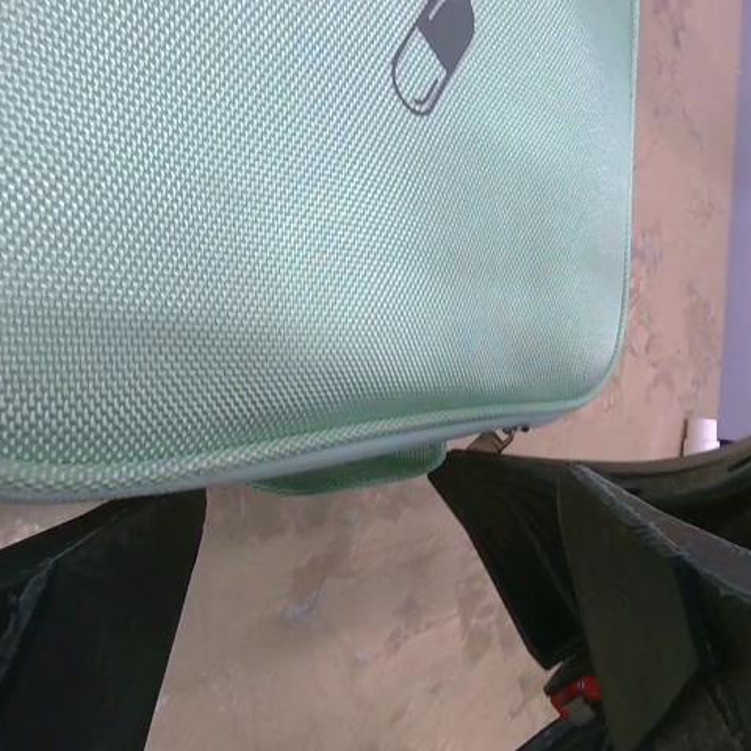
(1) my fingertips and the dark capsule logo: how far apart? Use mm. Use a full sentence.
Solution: The gap from the gripper tips to the dark capsule logo is around 108 millimeters.
